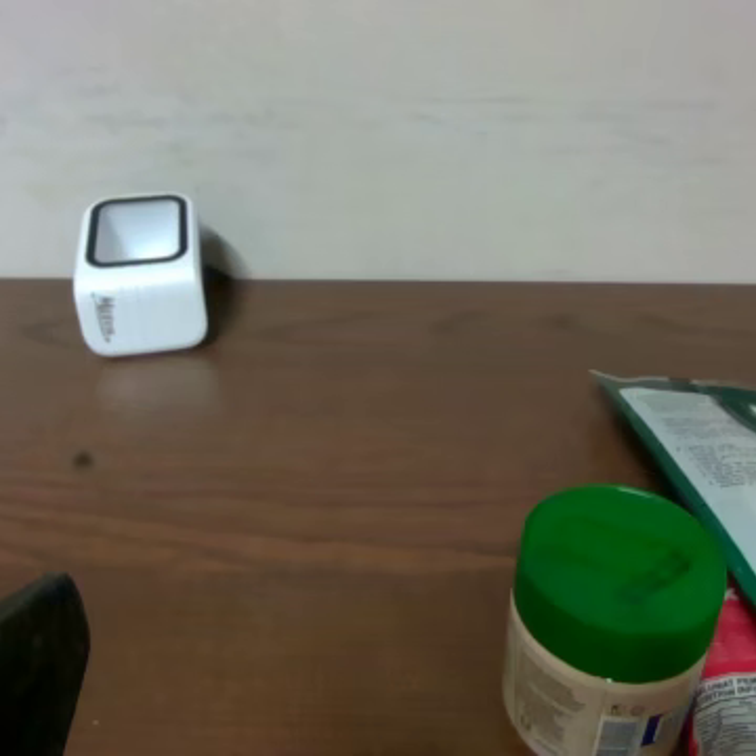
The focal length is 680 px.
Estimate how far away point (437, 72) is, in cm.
52.2
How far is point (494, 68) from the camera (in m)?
0.518
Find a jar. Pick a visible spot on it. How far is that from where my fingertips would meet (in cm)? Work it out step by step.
Where the fingertips would meet: pixel (412, 625), depth ≈ 9.5 cm
Jar: pixel (618, 580), depth ≈ 20.7 cm
Forward = object depth - fingertip depth = 20.7 - 9.5 = 11.2 cm
Right of the fingertips ≈ 6.3 cm
Down from the fingertips ≈ 2.8 cm
Total distance = sqrt(forward^2 + right^2 + down^2) = sqrt(11.2^2 + 6.3^2 + 2.8^2) = 13.2 cm
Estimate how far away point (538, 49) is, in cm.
50.9
